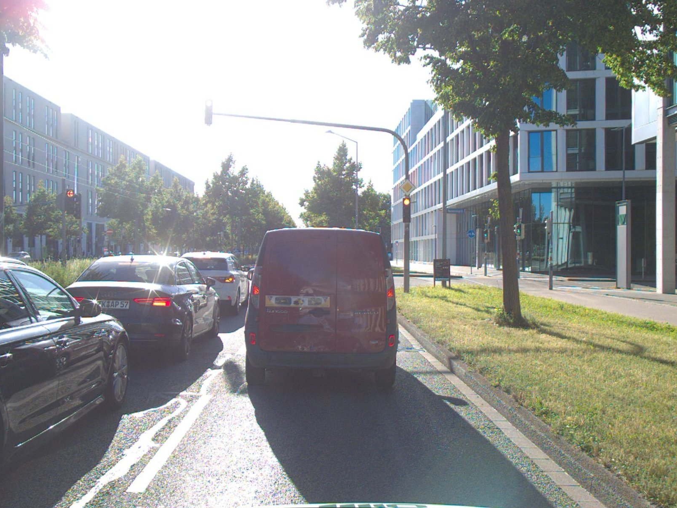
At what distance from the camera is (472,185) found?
2573 inches

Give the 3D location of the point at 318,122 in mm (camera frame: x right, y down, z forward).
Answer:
(-697, -4320, 23528)

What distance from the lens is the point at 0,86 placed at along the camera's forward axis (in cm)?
1819

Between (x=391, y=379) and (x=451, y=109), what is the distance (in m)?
7.98

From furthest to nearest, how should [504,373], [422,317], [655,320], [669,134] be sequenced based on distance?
1. [669,134]
2. [655,320]
3. [422,317]
4. [504,373]

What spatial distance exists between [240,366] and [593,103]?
4581 centimetres

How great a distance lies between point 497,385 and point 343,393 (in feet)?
5.58

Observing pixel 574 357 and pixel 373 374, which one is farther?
pixel 574 357

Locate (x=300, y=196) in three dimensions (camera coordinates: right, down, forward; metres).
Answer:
(-3.86, -5.60, 69.65)

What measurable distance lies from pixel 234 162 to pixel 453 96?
55864 millimetres

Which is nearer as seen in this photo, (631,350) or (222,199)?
(631,350)

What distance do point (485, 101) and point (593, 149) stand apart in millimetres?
38944

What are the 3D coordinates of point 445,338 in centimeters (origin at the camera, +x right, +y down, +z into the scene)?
(175, 131, 1114)

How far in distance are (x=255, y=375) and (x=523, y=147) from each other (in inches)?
1773

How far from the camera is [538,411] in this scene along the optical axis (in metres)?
6.31

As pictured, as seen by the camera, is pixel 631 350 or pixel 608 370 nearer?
pixel 608 370

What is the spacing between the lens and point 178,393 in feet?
24.2

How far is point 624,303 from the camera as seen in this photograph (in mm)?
23086

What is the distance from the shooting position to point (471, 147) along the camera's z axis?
214 ft

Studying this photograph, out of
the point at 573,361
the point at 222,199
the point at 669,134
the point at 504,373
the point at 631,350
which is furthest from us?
the point at 222,199

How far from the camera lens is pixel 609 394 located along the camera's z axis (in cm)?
694

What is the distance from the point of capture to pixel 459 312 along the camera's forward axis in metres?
15.9

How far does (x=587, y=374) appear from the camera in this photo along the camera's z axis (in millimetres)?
8005
